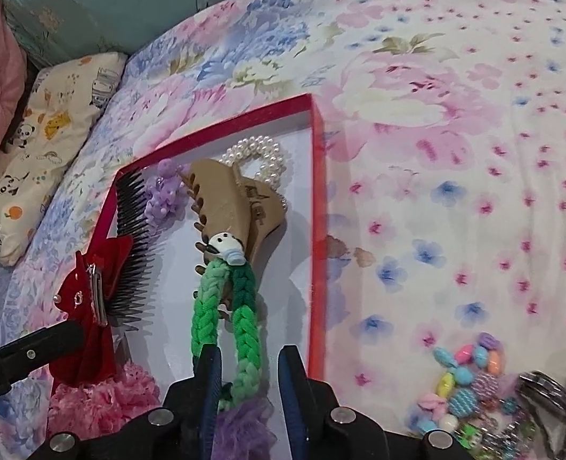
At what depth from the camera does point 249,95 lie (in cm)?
30.7

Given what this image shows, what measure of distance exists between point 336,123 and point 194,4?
37.1 cm

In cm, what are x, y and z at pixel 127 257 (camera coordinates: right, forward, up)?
(-12.0, 23.3, -2.0)

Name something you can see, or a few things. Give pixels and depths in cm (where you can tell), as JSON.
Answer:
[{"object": "green braided band", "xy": [208, 309]}, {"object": "pearl bracelet", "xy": [258, 154]}, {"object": "purple scrunchie", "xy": [237, 442], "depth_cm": 12.9}]

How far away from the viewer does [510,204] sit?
157 mm

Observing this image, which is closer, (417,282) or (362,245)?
(417,282)

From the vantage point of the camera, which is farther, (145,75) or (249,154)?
(145,75)

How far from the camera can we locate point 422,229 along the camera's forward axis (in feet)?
0.575

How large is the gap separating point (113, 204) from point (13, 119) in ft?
1.642

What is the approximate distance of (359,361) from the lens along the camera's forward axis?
0.153m

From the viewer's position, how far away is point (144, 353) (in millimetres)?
207

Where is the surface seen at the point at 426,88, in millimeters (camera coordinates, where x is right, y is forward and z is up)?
(117, 228, 115)

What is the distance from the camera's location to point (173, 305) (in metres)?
0.219

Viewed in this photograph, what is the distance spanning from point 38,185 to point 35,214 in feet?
0.174

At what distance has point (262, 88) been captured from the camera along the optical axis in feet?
1.002

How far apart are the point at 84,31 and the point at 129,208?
19.23 inches

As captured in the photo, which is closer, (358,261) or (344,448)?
(344,448)

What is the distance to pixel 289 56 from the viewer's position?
31.9 centimetres
